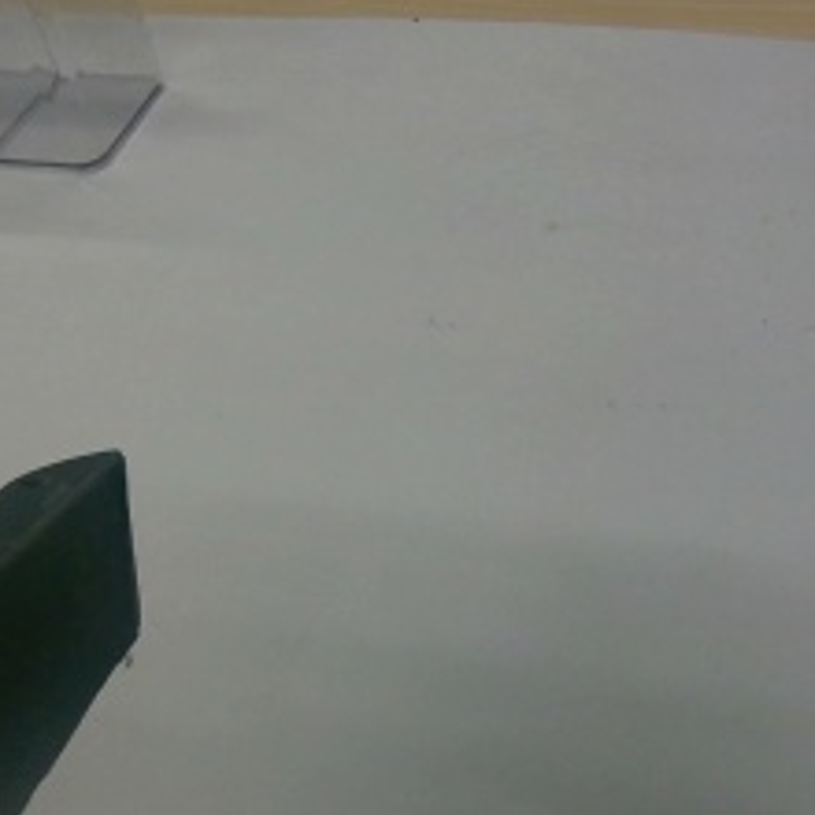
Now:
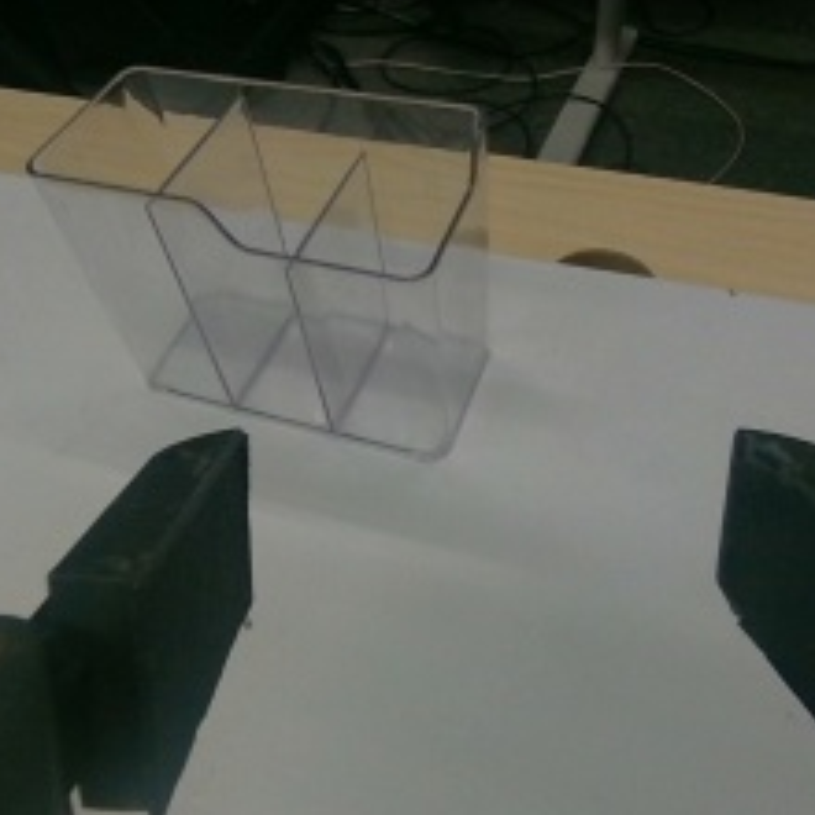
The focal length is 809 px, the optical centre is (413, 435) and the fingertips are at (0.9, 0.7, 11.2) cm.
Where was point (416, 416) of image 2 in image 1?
[75, 139]
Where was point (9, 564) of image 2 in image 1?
out of view
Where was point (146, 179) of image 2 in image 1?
out of view
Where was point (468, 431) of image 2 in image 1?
[132, 146]
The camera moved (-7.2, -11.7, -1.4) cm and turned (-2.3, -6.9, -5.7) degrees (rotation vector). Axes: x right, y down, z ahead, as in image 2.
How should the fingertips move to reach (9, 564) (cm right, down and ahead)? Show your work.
Same point in image 1: out of view, so can't triangulate
Depth: about 28.1 cm
Right of the camera: about -14.2 cm
Down from the camera: about 4.5 cm
From the fingertips = (right, down, depth) - fingertips = (-14.2, 4.5, 28.1) - (0.9, 0.7, 11.2) = (-15.1, 3.8, 16.9) cm
Is that point where the fingertips would close? no
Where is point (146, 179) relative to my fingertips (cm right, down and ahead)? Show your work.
Same point in image 1: out of view, so can't triangulate
Depth: about 27.3 cm
Right of the camera = (x - centre x) * depth / focal length = (146 - 413) * 27.3 / 809 = -9.0 cm
Down from the camera = (y - centre y) * depth / focal length = (179 - 435) * 27.3 / 809 = -8.6 cm
From the fingertips = (right, down, depth) - fingertips = (-9.0, -8.6, 27.3) - (0.9, 0.7, 11.2) = (-9.9, -9.3, 16.1) cm
Is that point where the fingertips would close? no
